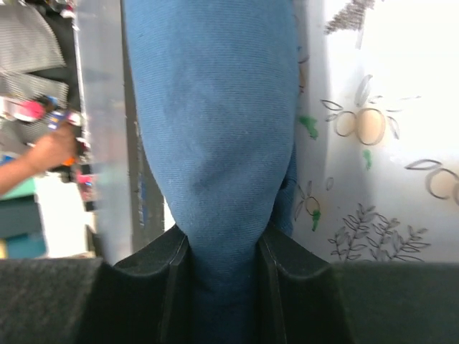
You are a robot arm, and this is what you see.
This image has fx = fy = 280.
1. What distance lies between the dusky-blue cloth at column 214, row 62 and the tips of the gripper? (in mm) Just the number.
84
